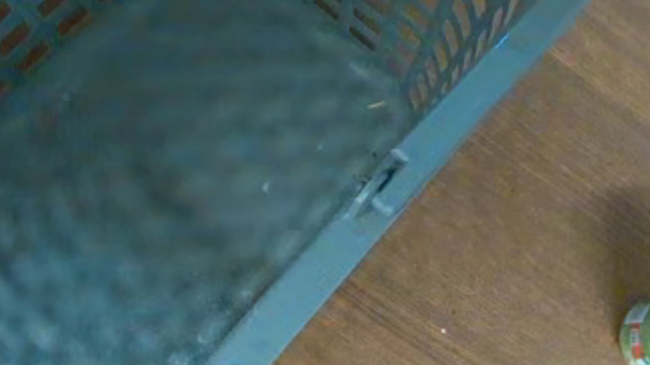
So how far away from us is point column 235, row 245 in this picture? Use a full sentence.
From the viewpoint of this photo, point column 235, row 245 is 48.3 centimeters away.

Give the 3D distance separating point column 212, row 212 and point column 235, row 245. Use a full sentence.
The segment joining point column 212, row 212 and point column 235, row 245 has a length of 2.8 centimeters.

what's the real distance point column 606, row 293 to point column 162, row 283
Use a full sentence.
Measured in 3D, the distance from point column 606, row 293 to point column 162, row 283 is 33.5 centimeters.

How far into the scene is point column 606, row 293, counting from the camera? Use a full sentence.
Point column 606, row 293 sits 49.1 centimeters from the camera.

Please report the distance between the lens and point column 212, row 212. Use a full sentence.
Point column 212, row 212 sits 49.0 centimeters from the camera.

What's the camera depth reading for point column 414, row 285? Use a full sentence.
Relative to the camera, point column 414, row 285 sits at a depth of 49.8 centimeters.

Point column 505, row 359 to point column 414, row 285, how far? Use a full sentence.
The distance separating point column 505, row 359 and point column 414, row 285 is roughly 9.1 centimeters.

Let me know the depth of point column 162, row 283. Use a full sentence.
The distance from the camera to point column 162, row 283 is 47.8 centimeters.

